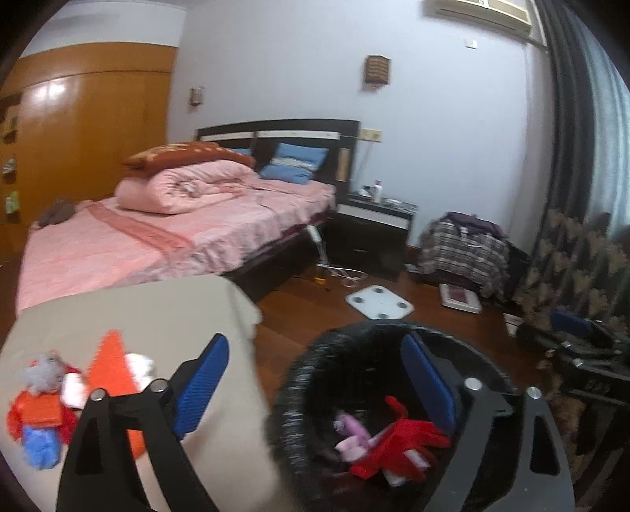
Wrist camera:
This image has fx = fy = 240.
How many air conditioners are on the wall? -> There is one air conditioner on the wall.
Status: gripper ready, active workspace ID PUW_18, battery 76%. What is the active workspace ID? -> PUW_18
Estimate the extra distance from the camera to point (251, 258) compared with the point @ (351, 441). I need it in m. A rough figure will do. Number only. -> 0.8
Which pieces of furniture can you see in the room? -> I can see a bed, a wooden wardrobe, a dark nightstand and a beige-topped surface that looks like a table.
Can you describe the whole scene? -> This is a bedroom with a bed covered in pink bedding, a wooden wardrobe, a dark nightstand and long curtains. In front are a beige surface with a pile of colourful items and a bin lined with a black bag that has red and purple items in it. Gripper jaws with blue pads show at the bottom of the view.
